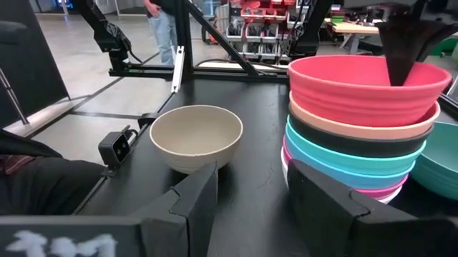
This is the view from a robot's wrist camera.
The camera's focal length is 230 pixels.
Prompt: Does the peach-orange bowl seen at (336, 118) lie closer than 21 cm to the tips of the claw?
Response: yes

